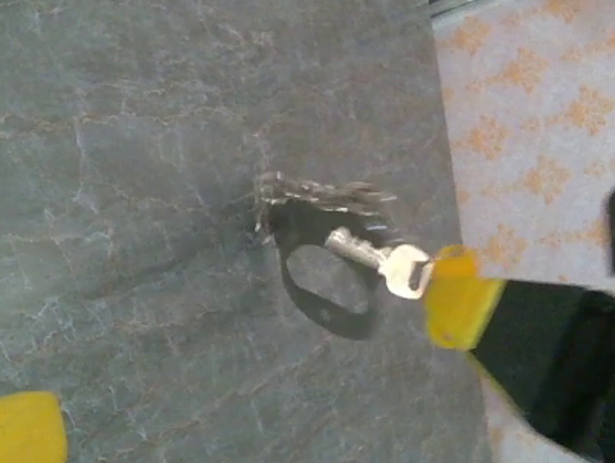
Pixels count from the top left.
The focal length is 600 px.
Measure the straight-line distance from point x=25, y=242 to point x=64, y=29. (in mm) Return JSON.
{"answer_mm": 117}
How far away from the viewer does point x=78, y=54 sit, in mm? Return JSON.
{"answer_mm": 320}
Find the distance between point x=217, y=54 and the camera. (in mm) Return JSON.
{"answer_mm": 410}
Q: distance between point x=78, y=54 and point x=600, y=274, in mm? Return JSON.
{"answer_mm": 574}
